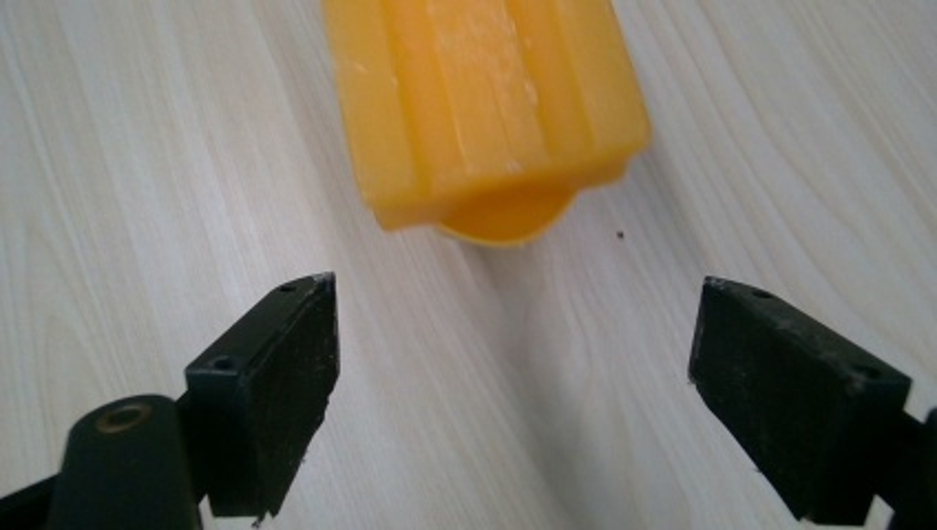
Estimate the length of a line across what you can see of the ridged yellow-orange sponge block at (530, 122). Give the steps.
Actual size ≈ 7.1 cm
Opposite edges: (345, 122), (648, 122)
Size in the image = 648 - 345 = 303 px
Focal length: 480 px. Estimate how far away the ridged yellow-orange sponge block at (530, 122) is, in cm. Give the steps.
Distance from the camera = focal length · actual size / size in the image = 480 · 7.1 / 303 = 11.2 cm
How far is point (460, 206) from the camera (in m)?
0.123
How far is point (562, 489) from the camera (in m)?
0.176
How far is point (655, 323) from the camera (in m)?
0.187
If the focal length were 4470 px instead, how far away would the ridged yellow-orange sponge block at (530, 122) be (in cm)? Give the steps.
Distance from the camera = focal length · actual size / size in the image = 4470 · 7.1 / 303 = 104.7 cm
